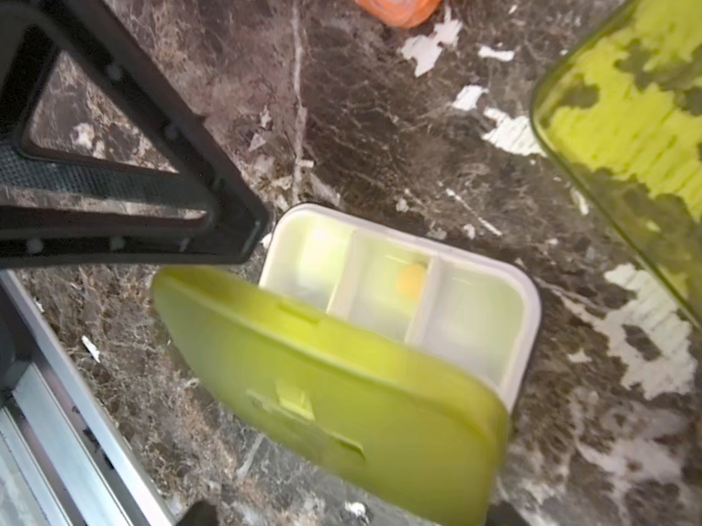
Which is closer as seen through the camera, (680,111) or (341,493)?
(680,111)

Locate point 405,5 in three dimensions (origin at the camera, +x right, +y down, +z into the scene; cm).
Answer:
(1.8, -8.0, 15.6)

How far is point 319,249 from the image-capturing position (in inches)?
6.35

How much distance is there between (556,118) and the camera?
0.15 meters

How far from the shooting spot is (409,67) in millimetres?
173

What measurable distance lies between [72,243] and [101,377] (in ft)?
0.48

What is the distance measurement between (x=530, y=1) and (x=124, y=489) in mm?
246

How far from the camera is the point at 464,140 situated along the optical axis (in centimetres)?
16.4

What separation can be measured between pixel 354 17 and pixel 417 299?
106 millimetres

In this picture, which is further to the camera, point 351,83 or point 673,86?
point 351,83

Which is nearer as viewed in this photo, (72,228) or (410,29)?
(72,228)

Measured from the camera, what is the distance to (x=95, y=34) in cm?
8.0

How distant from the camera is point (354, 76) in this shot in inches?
7.11

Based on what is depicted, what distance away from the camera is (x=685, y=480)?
0.14m

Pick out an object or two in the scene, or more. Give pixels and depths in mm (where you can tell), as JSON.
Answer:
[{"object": "half-raised lid", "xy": [334, 412]}, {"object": "tray", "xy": [471, 301], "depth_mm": 147}]

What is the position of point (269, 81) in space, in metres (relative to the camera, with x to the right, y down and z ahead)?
(-0.034, -0.070, 0.195)

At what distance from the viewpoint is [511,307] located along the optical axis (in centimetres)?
14.3

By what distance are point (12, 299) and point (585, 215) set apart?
0.27 m
